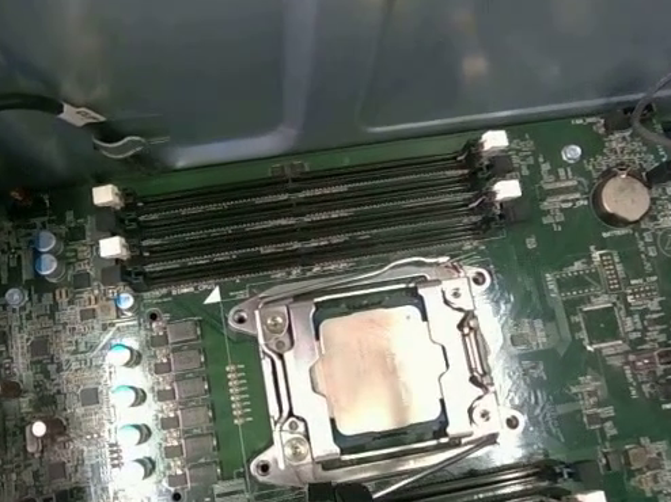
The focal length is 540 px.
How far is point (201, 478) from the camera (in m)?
0.19
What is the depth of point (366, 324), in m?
0.20
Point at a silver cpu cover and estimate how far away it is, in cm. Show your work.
Position in the image: (360, 373)
Edge pixels: (267, 394), (485, 349)
Size in pixels = sqrt((485 - 267)**2 + (394 - 349)**2) = 223 px
Actual size ~ 8.3 cm
Distance = focal length * actual size / size in pixels = 540 * 8.3 / 223 = 20.1 cm
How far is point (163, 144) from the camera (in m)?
0.20
